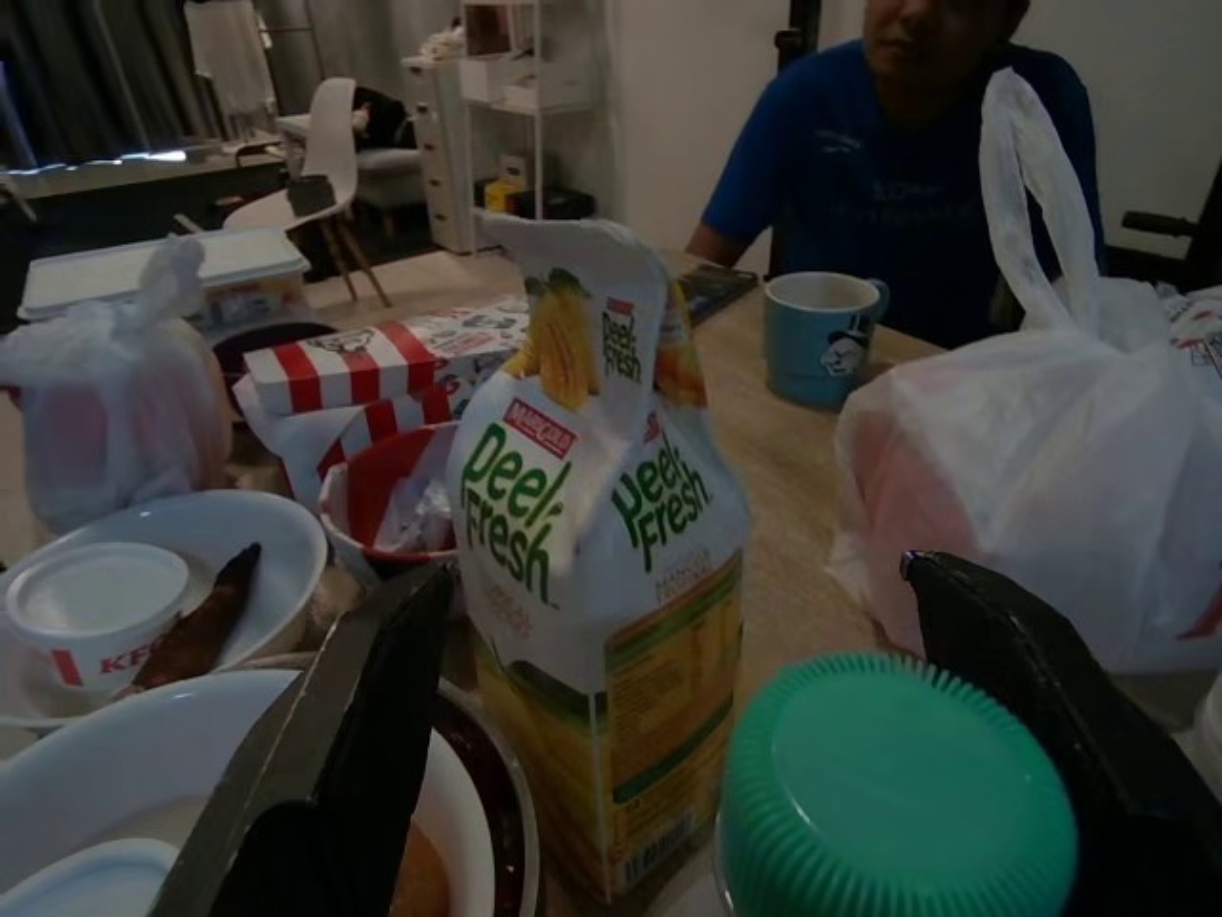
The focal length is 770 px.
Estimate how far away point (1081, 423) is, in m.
0.287
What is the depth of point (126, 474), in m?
0.349
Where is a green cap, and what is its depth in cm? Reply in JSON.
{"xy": [888, 793], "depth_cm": 6.8}
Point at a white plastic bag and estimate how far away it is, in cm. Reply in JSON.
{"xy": [125, 415], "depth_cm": 34.0}
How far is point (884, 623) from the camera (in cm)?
34.9
